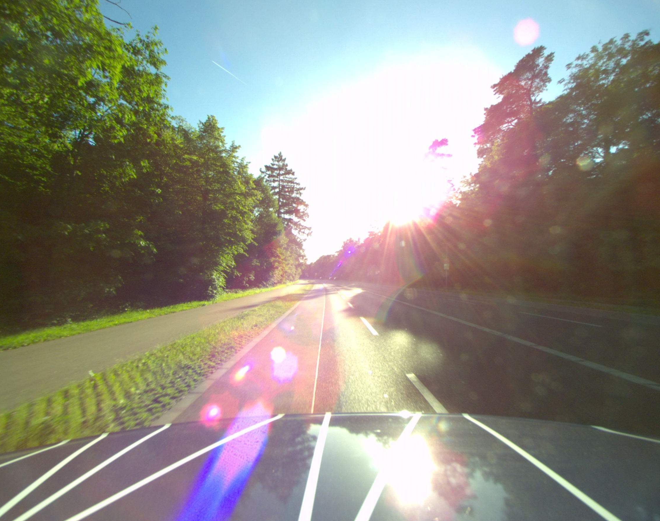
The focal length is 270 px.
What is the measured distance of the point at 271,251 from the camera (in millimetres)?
31707

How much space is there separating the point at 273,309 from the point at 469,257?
2658 cm

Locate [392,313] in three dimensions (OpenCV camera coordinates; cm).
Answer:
(262, 225, 1106)

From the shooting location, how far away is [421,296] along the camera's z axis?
18828 mm

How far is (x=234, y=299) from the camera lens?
19577mm

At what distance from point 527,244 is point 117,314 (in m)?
30.5

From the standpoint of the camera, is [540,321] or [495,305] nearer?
[540,321]

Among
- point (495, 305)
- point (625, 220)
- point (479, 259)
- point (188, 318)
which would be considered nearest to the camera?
point (188, 318)

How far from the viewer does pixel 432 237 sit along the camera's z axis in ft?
138

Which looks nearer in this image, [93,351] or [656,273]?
[93,351]

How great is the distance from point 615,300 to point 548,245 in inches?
262

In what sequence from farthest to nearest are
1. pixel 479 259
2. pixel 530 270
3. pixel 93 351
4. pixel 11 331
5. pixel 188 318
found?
1. pixel 479 259
2. pixel 530 270
3. pixel 188 318
4. pixel 11 331
5. pixel 93 351

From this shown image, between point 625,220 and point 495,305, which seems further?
point 625,220

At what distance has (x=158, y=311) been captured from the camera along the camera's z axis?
12.7 m

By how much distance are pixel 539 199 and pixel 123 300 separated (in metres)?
29.0

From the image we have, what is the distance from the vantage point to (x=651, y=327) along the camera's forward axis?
7.20 metres

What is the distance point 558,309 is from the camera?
10.9m

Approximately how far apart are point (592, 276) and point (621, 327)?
11.9 m

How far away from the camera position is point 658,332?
6618mm

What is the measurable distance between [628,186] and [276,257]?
92.1 feet

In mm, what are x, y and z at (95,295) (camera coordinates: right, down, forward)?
(-9383, 1415, 10548)

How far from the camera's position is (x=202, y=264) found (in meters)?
16.6

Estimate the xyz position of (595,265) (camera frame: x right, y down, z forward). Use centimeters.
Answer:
(1619, 37, 1640)
